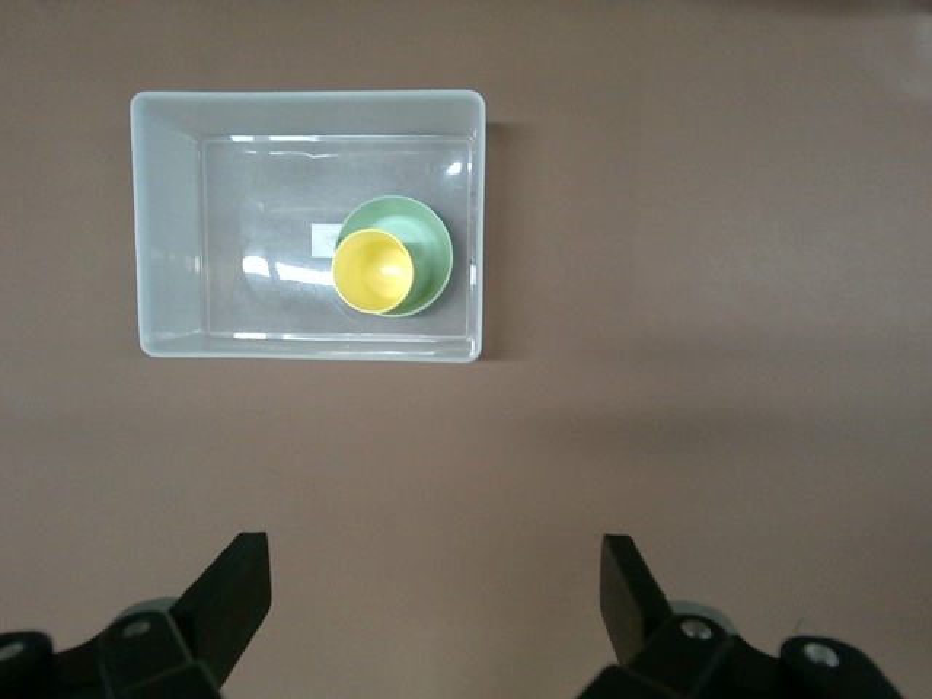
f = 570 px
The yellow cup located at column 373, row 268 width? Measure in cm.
It's about 7.5 centimeters across.
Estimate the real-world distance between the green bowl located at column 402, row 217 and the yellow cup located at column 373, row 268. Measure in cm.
roughly 6.6 centimeters
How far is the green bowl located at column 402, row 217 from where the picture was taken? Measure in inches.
That's 22.4 inches.
